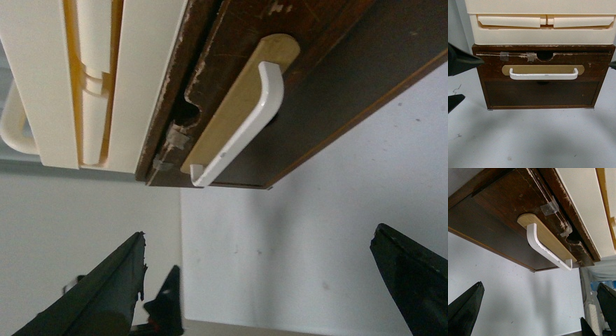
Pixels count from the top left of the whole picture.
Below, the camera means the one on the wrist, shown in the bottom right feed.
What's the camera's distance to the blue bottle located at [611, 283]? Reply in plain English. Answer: The blue bottle located at [611, 283] lies at roughly 118.4cm from the camera.
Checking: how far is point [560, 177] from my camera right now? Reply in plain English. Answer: Point [560, 177] has a depth from the camera of 15.0cm.
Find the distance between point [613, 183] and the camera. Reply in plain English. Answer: The depth of point [613, 183] is 16.3cm.
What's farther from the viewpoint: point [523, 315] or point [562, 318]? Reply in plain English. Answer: Of point [523, 315] and point [562, 318], the camera is farther from point [562, 318].
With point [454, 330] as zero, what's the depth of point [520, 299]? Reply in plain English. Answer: Taking point [454, 330] as the reference, point [520, 299] is farther away by 32.1cm.
